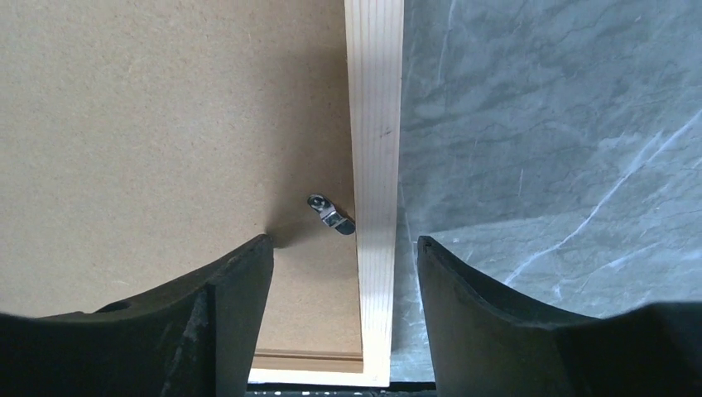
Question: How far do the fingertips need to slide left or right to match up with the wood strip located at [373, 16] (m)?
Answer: 0.010 m to the right.

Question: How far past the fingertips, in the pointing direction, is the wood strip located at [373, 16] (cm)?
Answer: 2.0 cm.

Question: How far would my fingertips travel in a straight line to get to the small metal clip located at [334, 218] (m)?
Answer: 0.010 m.

